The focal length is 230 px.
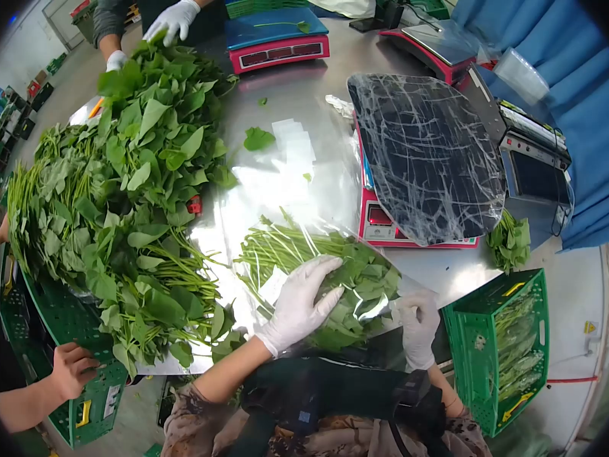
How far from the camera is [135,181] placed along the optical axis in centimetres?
31.2

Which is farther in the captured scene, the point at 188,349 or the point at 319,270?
the point at 188,349

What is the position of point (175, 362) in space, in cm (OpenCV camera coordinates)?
(-28.3, 29.4, 39.4)

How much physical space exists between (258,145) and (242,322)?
390 millimetres

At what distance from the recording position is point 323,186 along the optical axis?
472 millimetres

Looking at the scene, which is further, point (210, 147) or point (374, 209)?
point (210, 147)

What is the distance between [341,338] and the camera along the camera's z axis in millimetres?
317

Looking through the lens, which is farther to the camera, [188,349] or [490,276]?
[490,276]

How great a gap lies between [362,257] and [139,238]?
386 millimetres

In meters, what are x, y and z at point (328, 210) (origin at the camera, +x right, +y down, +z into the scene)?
(0.047, -0.036, 0.464)

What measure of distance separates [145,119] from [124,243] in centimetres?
22.4

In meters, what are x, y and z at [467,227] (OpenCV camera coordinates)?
(0.305, -0.002, 0.359)

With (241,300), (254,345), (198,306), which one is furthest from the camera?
(241,300)

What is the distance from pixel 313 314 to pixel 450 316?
652 mm

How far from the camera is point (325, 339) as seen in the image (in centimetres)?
32.4

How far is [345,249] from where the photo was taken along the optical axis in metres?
0.382

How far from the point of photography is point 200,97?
397mm

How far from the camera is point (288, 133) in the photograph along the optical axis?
51.9cm

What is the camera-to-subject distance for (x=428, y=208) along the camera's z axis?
0.370 metres

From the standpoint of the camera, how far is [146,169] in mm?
317

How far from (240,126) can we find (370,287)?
469 mm

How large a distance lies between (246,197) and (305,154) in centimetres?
16.1

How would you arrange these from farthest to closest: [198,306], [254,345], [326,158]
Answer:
[326,158], [198,306], [254,345]
